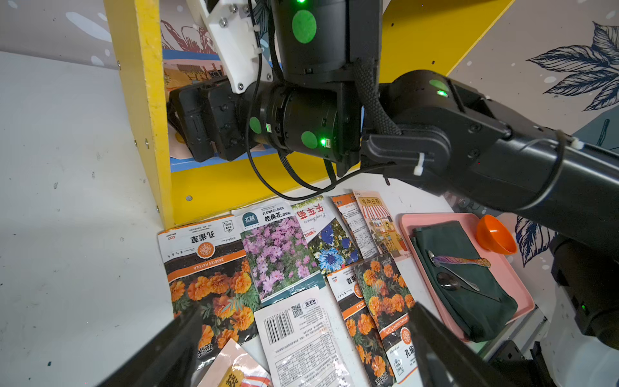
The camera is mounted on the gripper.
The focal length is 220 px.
The side-to-side move that centers the gripper on the marigold packet seen at (203, 253) is 15.2 centimeters left.
The remaining forward travel before the fingers are even with the marigold packet seen at (203, 253) is 18.6 centimeters.
